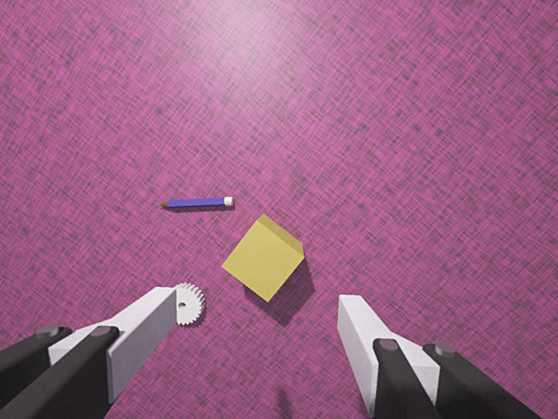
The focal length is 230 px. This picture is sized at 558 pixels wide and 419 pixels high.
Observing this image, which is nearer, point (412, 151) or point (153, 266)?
point (412, 151)

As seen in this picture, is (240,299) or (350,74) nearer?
(350,74)

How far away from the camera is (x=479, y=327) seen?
0.261 meters

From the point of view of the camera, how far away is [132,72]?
0.835 feet

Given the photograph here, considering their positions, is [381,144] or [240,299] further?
[240,299]

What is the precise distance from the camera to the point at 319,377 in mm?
276

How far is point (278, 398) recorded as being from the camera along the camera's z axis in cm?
28.2

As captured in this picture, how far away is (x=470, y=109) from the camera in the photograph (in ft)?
0.788

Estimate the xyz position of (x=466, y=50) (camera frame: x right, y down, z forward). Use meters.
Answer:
(0.192, -0.162, 0.235)

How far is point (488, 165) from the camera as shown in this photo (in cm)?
24.5

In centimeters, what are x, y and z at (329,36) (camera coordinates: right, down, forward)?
(5.3, -18.1, 24.1)

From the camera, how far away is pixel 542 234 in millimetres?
248

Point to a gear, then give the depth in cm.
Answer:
[191, 302], 26.3 cm

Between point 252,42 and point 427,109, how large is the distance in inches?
7.83

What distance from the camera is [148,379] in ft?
0.946

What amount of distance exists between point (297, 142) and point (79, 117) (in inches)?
9.86

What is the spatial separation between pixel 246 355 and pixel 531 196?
1.196ft

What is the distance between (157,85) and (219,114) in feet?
0.249

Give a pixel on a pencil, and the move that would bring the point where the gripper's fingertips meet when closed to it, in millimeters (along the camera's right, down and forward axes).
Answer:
(198, 202), offset (-80, -50, 157)

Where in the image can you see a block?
[265,257]
